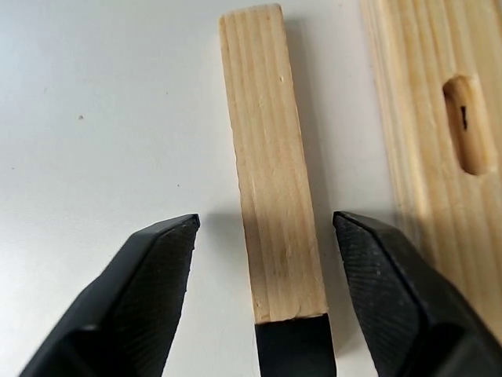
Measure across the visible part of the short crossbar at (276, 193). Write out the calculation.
Physical size ≈ 2.7 cm
Endpoints: (241, 198), (309, 189)
Size in the image = sqrt((309 - 241)^2 + (198 - 189)^2) = 69 px
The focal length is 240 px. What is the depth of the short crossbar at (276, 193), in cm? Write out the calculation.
Depth = focal length * physical size / size in the image = 240 * 2.7 / 69 = 9.4 cm
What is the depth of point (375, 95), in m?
0.109
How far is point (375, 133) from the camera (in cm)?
10.7
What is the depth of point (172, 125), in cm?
11.1
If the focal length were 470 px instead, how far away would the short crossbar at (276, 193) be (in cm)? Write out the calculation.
Depth = focal length * physical size / size in the image = 470 * 2.7 / 69 = 18.4 cm
